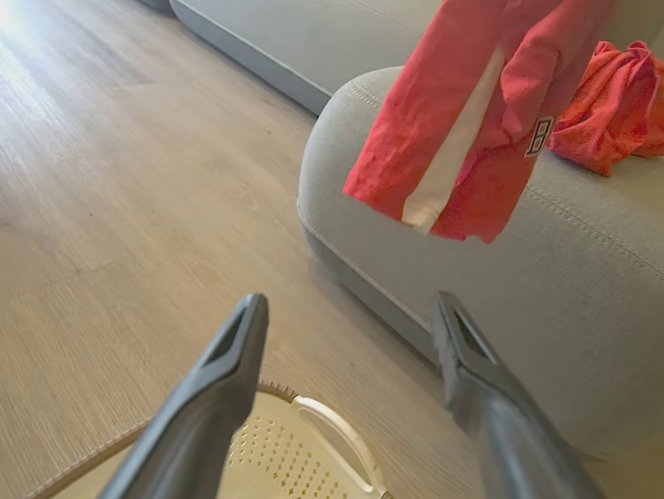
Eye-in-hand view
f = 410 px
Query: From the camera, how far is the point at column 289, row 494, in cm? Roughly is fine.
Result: 45 cm
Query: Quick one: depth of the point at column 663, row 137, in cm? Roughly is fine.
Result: 44 cm
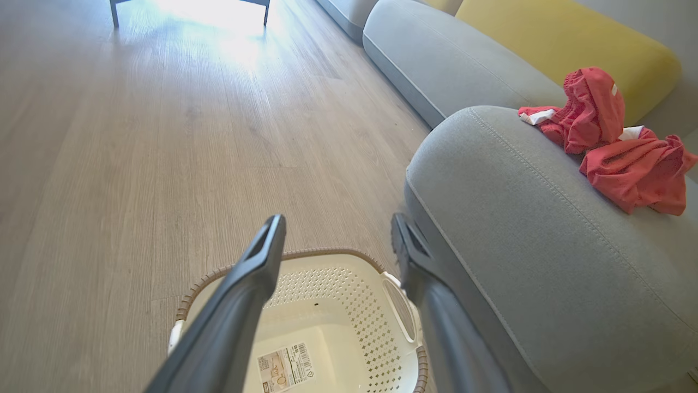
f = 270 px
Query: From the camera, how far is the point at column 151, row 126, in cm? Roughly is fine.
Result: 68 cm
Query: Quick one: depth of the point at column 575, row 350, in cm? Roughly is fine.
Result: 39 cm
